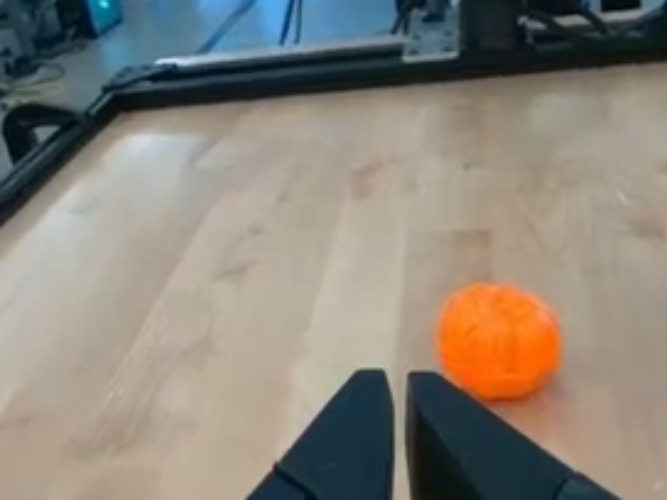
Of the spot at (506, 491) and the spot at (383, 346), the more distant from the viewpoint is the spot at (383, 346).
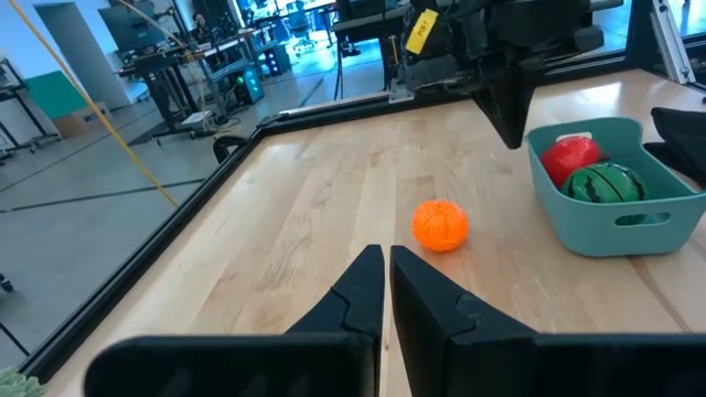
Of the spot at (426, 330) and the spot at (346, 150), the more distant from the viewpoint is the spot at (346, 150).
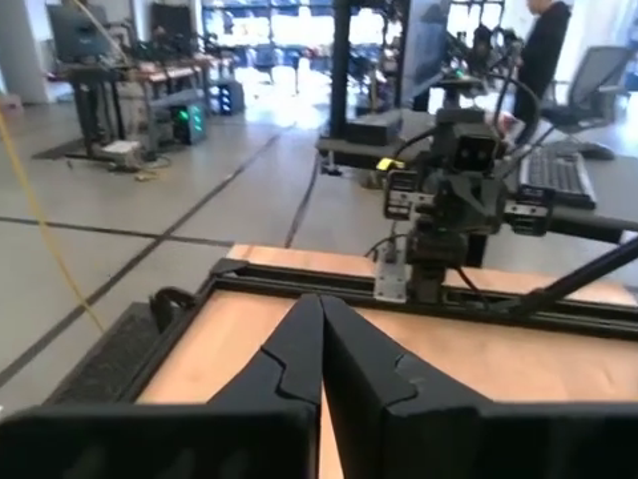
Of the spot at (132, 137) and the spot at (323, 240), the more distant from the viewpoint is the spot at (132, 137).
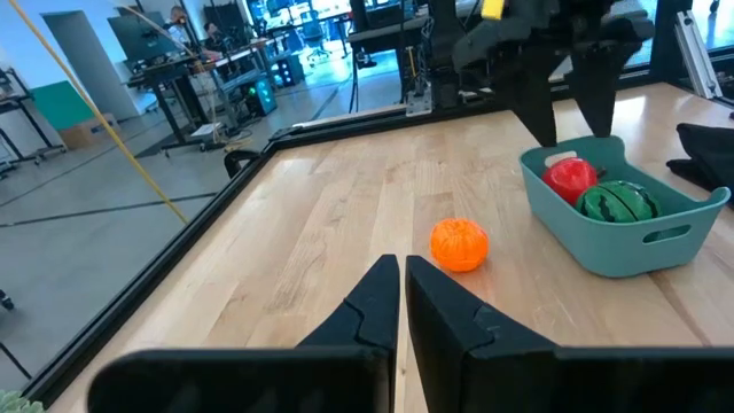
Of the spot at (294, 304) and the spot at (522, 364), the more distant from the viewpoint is the spot at (294, 304).
